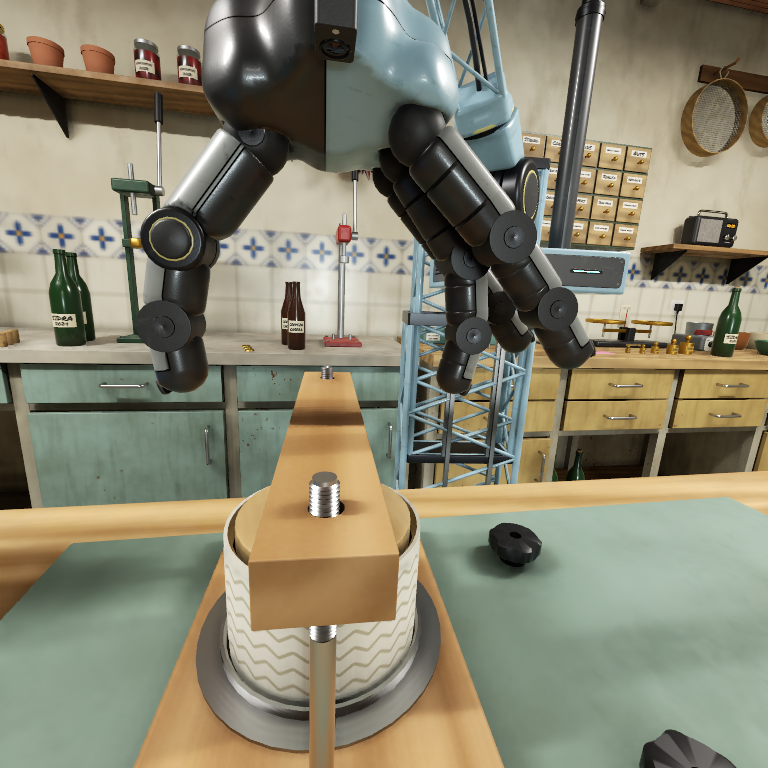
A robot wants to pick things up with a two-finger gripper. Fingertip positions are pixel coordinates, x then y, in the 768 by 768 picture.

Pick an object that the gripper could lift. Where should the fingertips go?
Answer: [[475, 544], [551, 565]]

